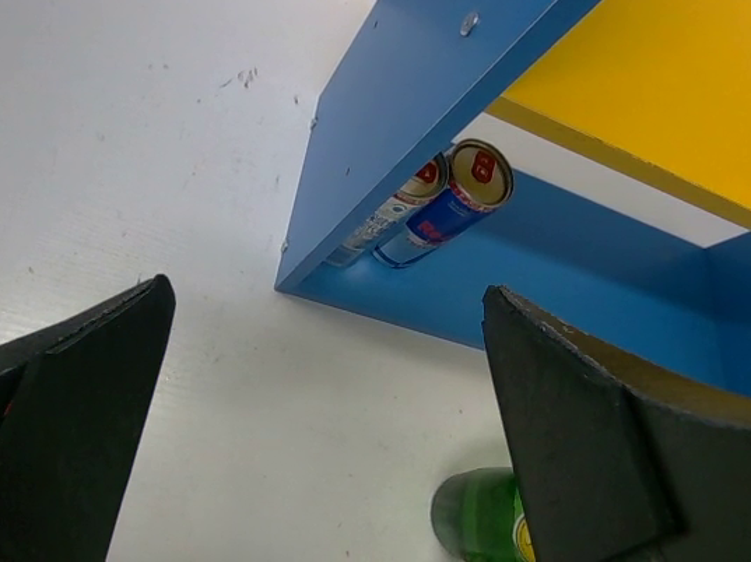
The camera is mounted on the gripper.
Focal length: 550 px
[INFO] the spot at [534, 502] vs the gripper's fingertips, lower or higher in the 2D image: lower
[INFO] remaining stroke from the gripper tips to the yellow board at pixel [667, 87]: 13.4cm
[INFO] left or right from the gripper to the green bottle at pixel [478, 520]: right
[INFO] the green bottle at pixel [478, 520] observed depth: 36.4cm
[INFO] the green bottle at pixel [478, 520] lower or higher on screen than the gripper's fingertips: lower
